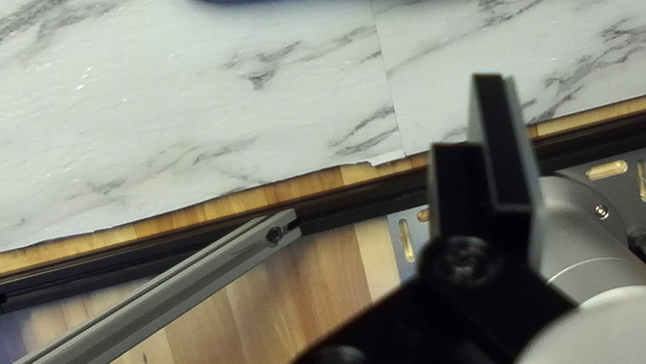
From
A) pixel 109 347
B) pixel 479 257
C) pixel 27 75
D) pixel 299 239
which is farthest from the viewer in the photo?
pixel 299 239

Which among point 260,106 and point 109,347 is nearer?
point 109,347

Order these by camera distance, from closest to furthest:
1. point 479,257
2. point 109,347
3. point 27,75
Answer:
point 479,257 < point 109,347 < point 27,75

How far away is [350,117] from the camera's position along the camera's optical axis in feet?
1.783

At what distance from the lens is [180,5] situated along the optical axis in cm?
51.5

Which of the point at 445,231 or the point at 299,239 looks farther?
the point at 299,239

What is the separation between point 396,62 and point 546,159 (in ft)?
0.394

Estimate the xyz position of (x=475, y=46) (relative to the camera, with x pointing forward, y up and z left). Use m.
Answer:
(0.535, 0.086, -0.097)

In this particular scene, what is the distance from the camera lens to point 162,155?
0.542m

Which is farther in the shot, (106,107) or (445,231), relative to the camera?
(106,107)

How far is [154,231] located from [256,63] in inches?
4.92

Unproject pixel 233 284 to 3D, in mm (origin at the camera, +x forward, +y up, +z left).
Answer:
(579, -66, 57)

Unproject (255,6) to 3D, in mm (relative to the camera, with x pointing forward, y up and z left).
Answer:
(518, 107, 41)

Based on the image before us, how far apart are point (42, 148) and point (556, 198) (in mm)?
316

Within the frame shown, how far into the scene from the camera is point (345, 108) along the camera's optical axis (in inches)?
21.31

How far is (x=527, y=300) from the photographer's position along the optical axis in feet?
0.318

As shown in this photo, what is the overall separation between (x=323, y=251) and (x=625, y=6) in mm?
254

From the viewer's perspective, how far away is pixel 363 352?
9.9cm

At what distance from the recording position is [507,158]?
4.53 inches

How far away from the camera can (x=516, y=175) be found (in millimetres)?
112

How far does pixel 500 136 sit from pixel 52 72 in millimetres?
447

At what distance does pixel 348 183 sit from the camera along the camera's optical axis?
0.558 m

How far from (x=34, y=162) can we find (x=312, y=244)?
0.179 metres
